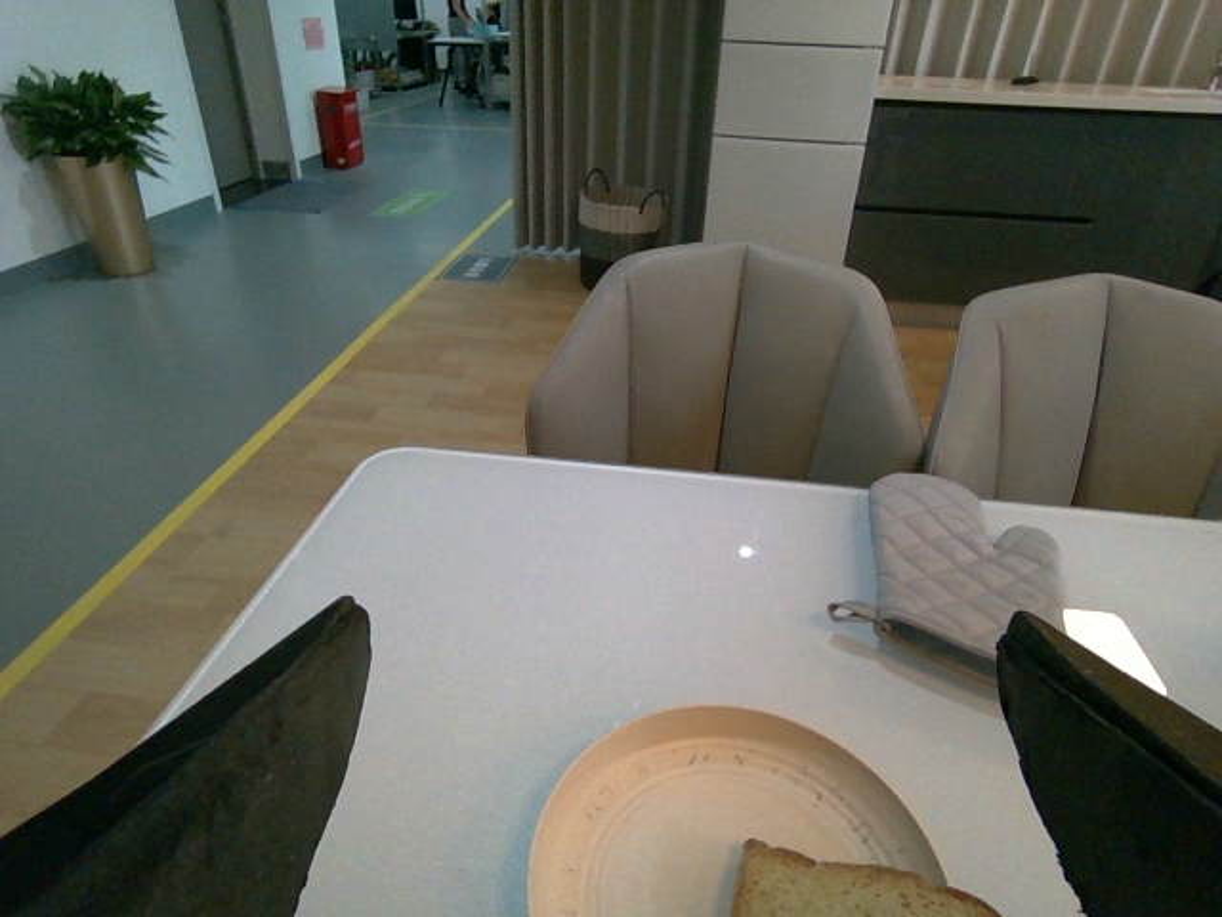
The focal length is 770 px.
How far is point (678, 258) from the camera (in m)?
0.88
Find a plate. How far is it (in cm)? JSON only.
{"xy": [669, 812], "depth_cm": 46.4}
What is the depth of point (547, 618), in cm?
62.1
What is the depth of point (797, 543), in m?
0.71
